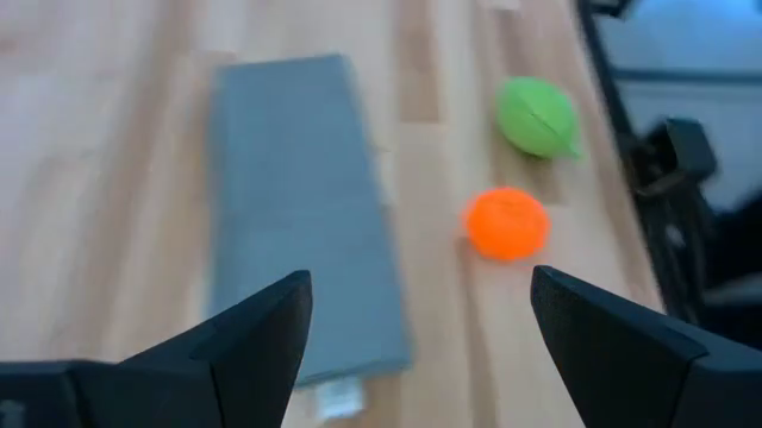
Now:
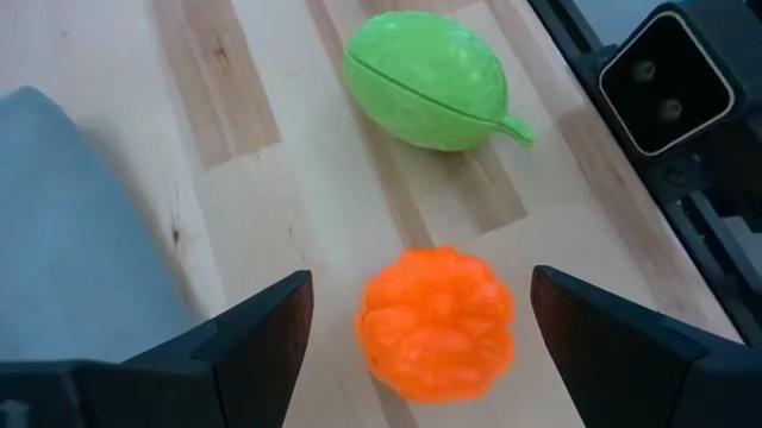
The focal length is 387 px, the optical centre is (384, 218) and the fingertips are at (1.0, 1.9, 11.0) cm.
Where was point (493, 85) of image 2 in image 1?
[570, 125]
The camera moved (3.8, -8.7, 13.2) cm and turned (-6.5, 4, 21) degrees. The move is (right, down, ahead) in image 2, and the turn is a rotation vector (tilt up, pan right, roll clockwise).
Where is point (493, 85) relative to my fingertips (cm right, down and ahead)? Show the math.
Match in image 1: (570, 125)
Lens distortion: small
Corrected for the turn = (570, 125) rotated by (6.5, -4, -21) degrees = (492, 24)
Disparity in y = 24 − 85 = -61 px
Pixels from centre = 24 − 218 = -194 px
Depth = (focal length × move down − pixels from centre × move ahead) / disparity = (387 × (-8.7) − (-194) × 13.2) / (-61) = (-3366.9 − (-2560.8)) / (-61) = -806.1 / (-61) = 13.2 cm
Right of the camera = (x − centre x) × depth / focal length = (493 − 384) × 13.2 / 387 = 3.7 cm
Down from the camera = (y − centre y) × depth / focal length = (85 − 218) × 13.2 / 387 = -4.5 cm
Offset = (right, down, depth) − fingertips = (3.7, -4.5, 13.2) − (1.0, 1.9, 11.0) = (2.7, -6.4, 2.2) cm
Between the fingers? no
